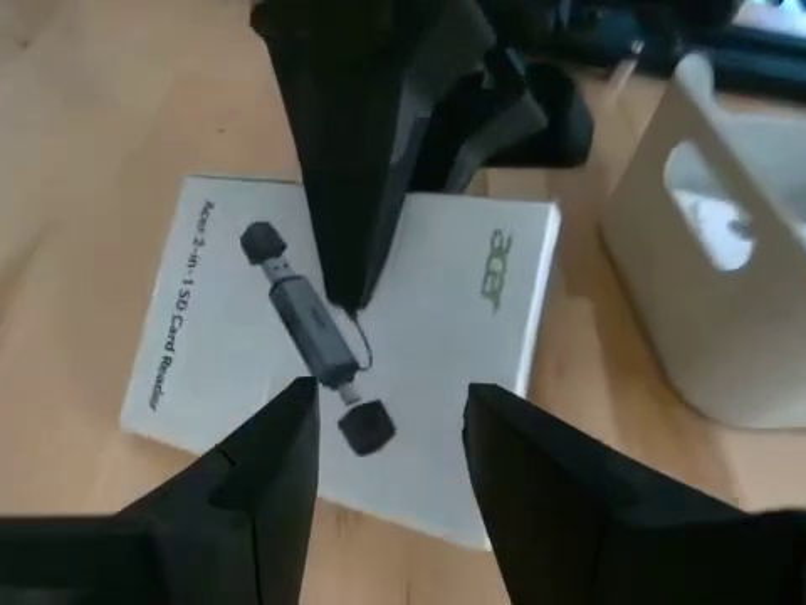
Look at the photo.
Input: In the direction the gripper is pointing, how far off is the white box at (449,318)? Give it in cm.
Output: 2.3 cm
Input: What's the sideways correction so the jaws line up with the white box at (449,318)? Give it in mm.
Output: right 14 mm
